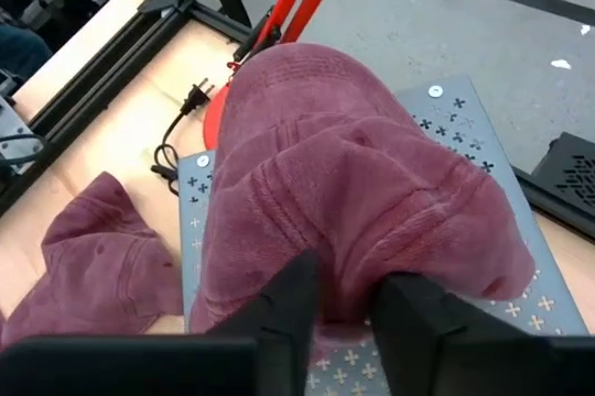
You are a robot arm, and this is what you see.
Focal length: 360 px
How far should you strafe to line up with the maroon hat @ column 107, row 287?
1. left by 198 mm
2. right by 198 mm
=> 1.
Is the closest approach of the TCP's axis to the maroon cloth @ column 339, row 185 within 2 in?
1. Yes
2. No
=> 1.
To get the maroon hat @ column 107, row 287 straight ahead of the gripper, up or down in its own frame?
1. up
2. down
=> 2.
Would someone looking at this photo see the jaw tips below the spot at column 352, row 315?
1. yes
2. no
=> 2.
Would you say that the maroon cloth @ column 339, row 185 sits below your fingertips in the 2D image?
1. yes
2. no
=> 2.
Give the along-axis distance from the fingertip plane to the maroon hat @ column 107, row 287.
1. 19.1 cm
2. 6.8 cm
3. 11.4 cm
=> 1.
